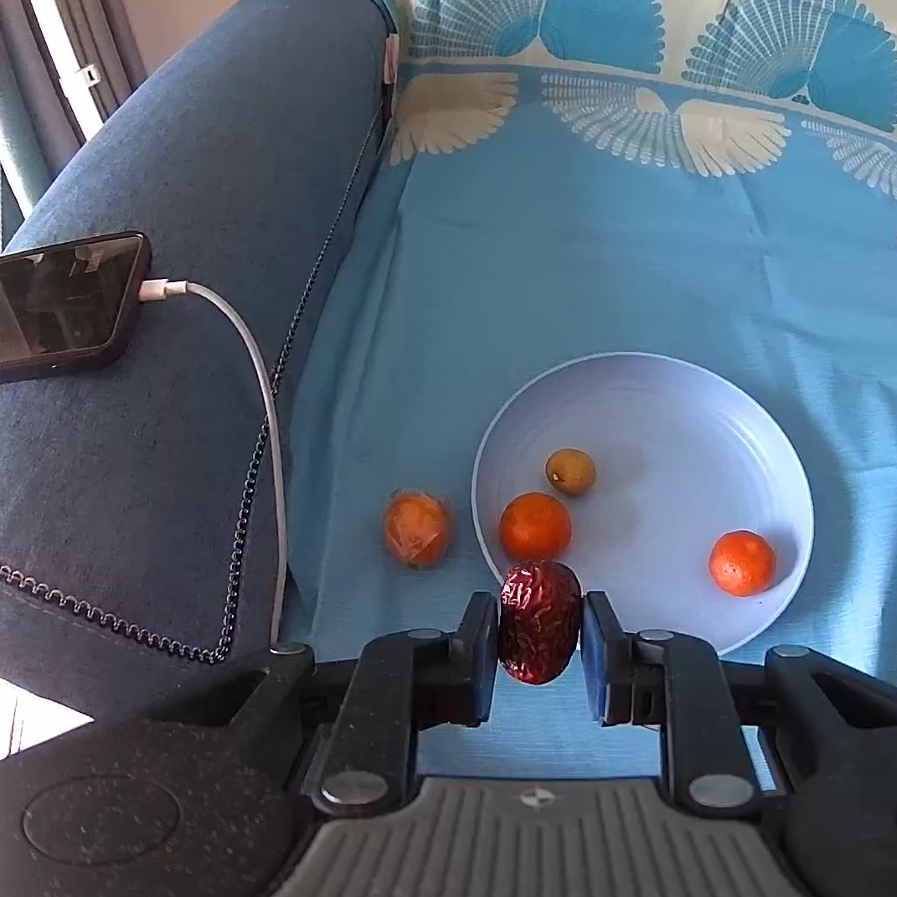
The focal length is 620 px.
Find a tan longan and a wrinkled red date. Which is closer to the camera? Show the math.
Tan longan: pixel (569, 471), depth ≈ 34.9 cm
Wrinkled red date: pixel (540, 621), depth ≈ 13.8 cm
Compare the depths: 13.8 < 34.9
Closer: wrinkled red date
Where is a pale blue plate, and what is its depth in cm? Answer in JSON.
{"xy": [687, 433], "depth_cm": 38.4}
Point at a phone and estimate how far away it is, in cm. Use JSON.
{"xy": [17, 311], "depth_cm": 20.6}
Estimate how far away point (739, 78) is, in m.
0.567
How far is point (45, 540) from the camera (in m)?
0.182
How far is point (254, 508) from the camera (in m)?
0.300
